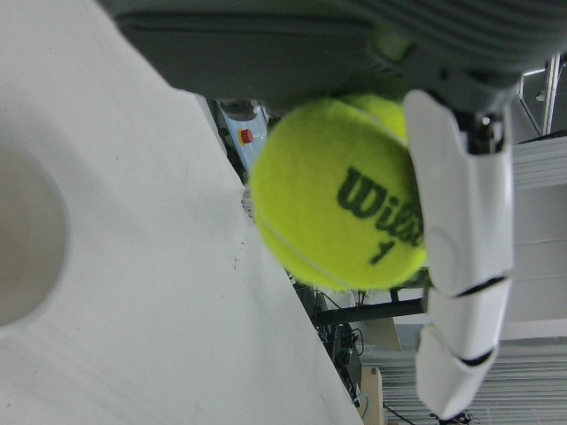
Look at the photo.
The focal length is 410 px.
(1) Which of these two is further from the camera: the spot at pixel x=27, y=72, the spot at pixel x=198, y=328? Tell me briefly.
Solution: The more distant is the spot at pixel x=198, y=328.
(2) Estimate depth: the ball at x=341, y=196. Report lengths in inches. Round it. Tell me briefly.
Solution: I'd say 4 inches.
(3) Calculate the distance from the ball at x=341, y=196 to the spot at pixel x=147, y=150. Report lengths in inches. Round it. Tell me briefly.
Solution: Looks like 14 inches.
